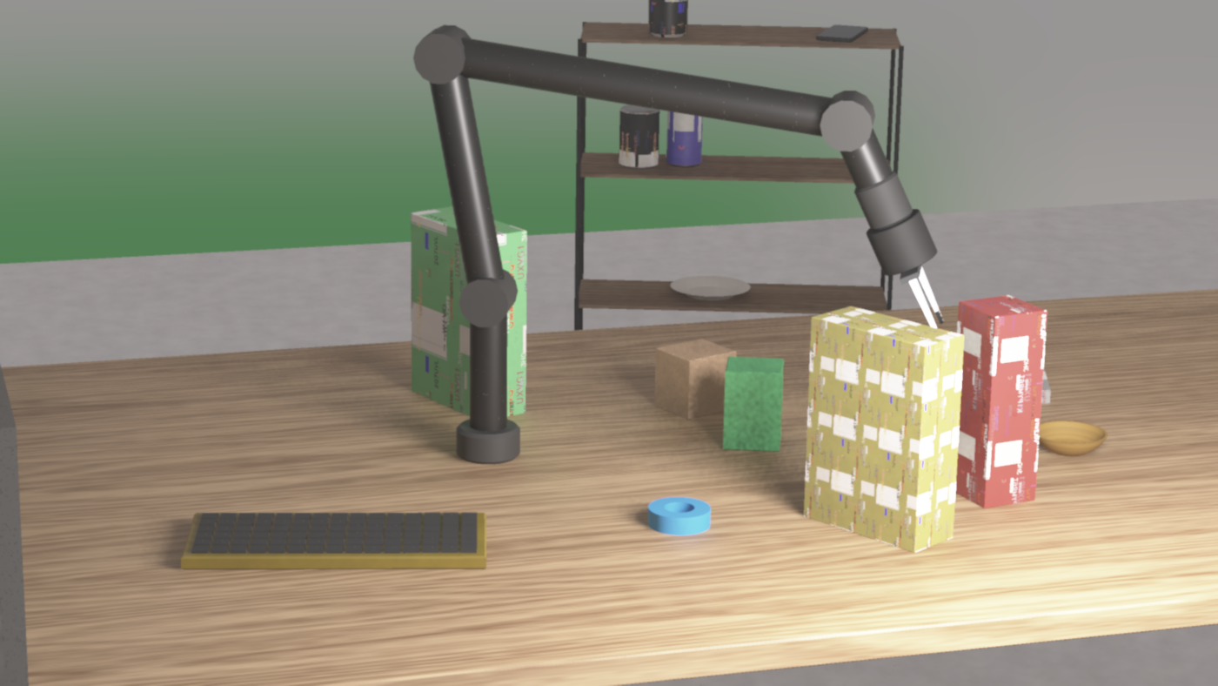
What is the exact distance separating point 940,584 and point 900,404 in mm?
189

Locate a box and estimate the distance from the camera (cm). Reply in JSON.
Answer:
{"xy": [1000, 400], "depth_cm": 281.8}

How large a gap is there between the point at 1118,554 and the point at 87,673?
3.423 feet

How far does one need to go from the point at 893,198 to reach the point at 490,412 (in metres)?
0.507

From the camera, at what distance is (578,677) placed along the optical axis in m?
2.440

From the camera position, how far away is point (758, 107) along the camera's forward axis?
2816mm

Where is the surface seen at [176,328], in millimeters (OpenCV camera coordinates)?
(-1075, -36, 6631)

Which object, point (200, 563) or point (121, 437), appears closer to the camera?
point (200, 563)

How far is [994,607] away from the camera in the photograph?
2577 mm

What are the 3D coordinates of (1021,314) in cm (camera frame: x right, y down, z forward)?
(43.3, -3.0, 280.1)

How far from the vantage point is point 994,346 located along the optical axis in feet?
9.175

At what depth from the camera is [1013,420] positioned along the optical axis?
2.833 meters

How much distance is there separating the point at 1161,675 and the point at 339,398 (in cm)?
200.4

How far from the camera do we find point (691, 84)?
2826 mm

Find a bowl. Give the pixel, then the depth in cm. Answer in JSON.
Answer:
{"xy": [1071, 437], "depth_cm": 306.4}

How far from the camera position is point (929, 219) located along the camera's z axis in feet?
25.833

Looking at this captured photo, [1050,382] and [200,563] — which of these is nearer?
[200,563]

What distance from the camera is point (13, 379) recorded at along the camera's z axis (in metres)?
3.240
